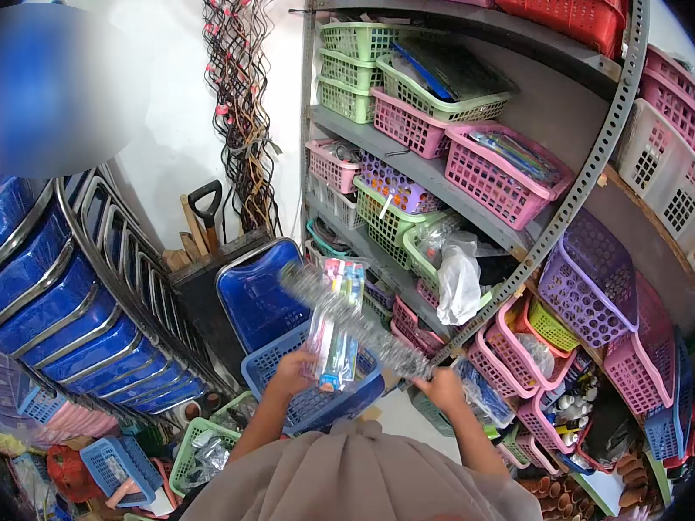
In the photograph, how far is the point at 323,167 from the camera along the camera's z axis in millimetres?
1026

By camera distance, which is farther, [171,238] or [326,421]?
[171,238]

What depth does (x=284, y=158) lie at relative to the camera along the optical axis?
1.139 meters

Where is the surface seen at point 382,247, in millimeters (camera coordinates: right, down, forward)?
(137, -52, 1055)

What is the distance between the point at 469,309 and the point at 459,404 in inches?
9.67

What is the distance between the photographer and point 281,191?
4.093ft

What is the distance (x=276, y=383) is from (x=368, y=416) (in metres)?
1.058

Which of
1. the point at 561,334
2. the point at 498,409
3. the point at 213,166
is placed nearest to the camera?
the point at 561,334

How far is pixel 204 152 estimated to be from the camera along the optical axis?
0.823m

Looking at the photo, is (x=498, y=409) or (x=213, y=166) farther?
(x=213, y=166)

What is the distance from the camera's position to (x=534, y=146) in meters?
0.650

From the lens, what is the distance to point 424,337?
3.280 ft

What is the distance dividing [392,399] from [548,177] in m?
1.228

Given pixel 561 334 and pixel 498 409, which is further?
pixel 498 409

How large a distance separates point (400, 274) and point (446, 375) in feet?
1.882

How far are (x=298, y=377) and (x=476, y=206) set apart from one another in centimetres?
53.7

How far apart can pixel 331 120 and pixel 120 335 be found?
3.102 ft

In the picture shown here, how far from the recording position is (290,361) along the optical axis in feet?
1.425

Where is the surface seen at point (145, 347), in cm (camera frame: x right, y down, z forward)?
(-48.6, 21.1, 48.2)

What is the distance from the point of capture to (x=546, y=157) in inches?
24.26

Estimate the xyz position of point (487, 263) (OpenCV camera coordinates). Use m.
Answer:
(0.398, 0.009, 0.684)

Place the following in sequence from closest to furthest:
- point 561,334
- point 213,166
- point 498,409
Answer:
point 561,334 < point 498,409 < point 213,166

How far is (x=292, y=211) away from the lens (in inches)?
52.60
